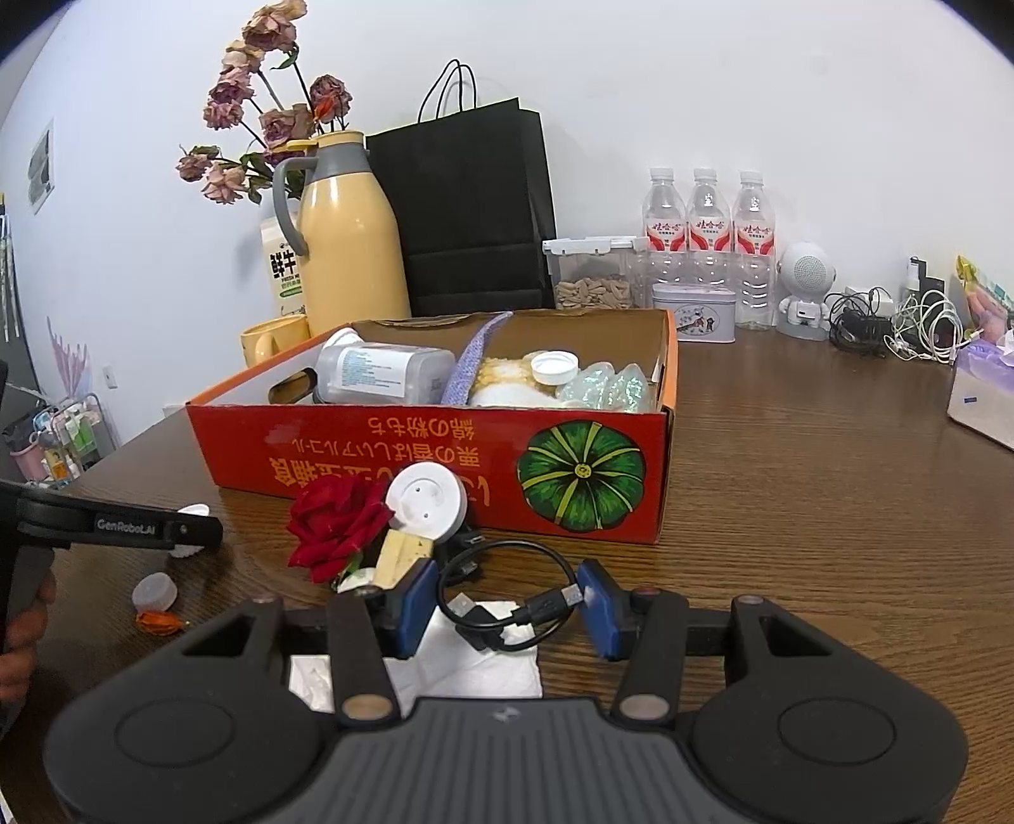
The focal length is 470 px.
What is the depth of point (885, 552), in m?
0.18
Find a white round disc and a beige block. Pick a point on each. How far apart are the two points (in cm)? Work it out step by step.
White round disc: pixel (426, 498), depth ≈ 22.1 cm
Beige block: pixel (400, 552), depth ≈ 19.5 cm
Gap across the image ≈ 2.2 cm
Depth gap = 22.1 - 19.5 = 2.6 cm
Total distance = √(gap across the image² + depth gap²) = √(2.2² + 2.6²) = 3.4 cm
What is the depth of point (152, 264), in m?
0.93
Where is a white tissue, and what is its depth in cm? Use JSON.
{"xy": [469, 666], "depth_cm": 15.4}
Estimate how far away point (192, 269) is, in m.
0.90
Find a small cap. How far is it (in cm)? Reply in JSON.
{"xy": [154, 590], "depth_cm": 20.0}
